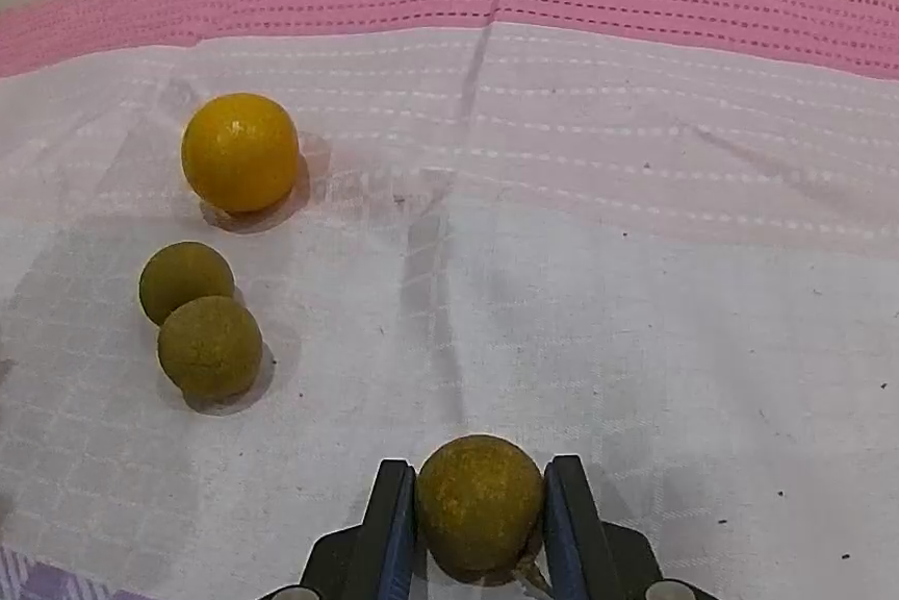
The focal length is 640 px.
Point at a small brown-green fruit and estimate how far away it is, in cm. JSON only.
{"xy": [478, 485], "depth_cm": 10.7}
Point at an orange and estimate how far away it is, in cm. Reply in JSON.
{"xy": [240, 138], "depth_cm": 16.8}
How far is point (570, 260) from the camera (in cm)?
16.8
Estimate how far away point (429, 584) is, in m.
0.114
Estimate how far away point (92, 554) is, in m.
0.119
